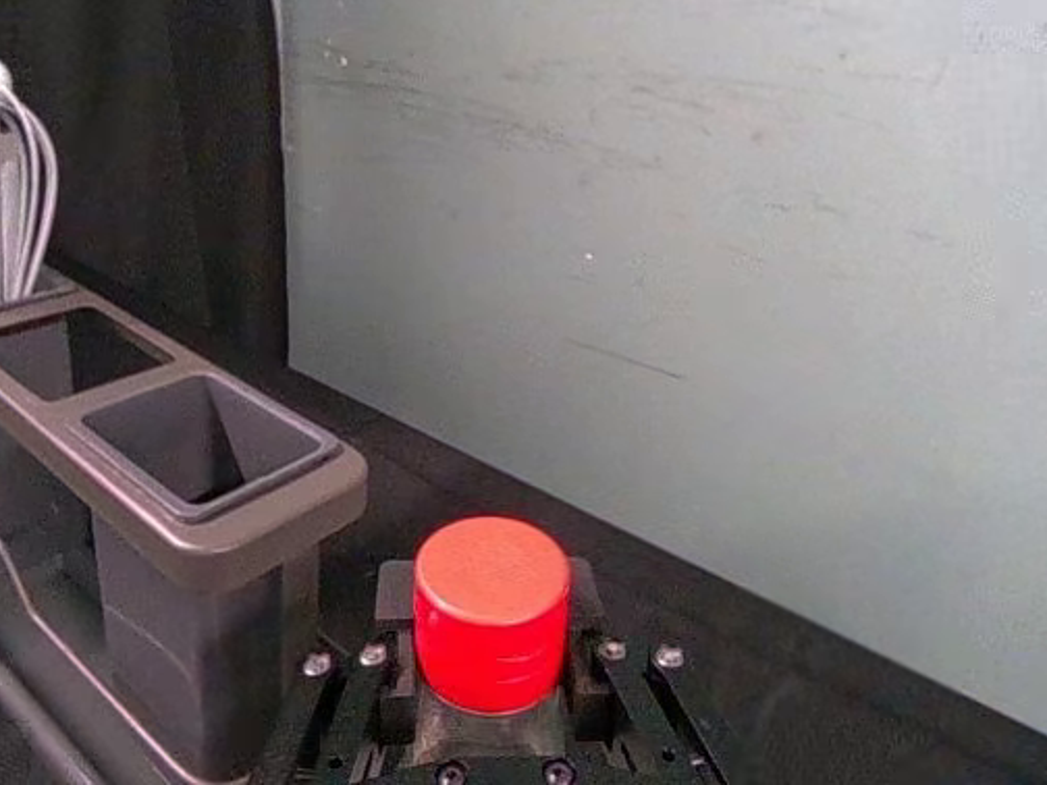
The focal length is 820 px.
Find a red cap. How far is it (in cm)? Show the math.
Pixel: (491, 617)
Edges: (493, 516), (493, 715)
Size in pixels = 715 − 516 = 199 px
Real size ≈ 3.1 cm
Distance from the camera = focal length × real size ÷ size in pixels = 820 × 3.1 ÷ 199 = 12.8 cm
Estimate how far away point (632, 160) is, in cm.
71.9
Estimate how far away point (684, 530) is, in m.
0.790
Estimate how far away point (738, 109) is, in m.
0.650
